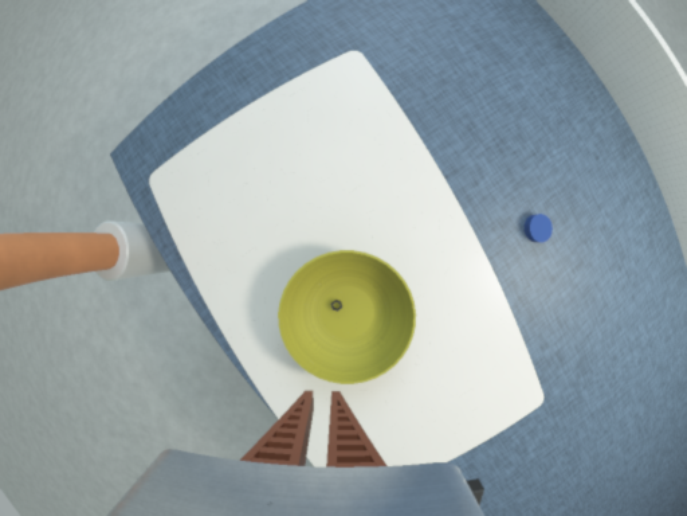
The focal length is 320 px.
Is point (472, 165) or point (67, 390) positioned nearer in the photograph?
point (472, 165)

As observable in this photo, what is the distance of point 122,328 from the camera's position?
1164 mm

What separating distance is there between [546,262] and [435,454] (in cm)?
32.3

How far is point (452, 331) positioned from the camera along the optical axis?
15.70 inches

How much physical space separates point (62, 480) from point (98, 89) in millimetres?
2511

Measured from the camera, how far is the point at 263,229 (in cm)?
40.2

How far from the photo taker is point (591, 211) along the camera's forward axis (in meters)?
0.39

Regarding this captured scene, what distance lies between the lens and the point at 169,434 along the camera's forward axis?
117.9 cm

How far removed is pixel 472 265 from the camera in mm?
394

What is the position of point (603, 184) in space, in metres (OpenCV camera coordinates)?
(0.406, -0.114, 0.382)

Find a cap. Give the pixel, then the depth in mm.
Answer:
[538,227], 373 mm

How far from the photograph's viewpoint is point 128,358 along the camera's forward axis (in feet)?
3.84

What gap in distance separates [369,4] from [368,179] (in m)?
0.28

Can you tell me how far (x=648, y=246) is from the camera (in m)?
0.38

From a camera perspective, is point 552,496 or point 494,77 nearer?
point 494,77

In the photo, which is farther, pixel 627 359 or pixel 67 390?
pixel 67 390

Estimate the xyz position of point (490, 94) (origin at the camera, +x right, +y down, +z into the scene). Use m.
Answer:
(0.208, -0.230, 0.384)

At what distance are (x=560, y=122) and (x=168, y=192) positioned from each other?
585mm

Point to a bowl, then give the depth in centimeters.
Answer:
[354, 327], 39.9 centimeters
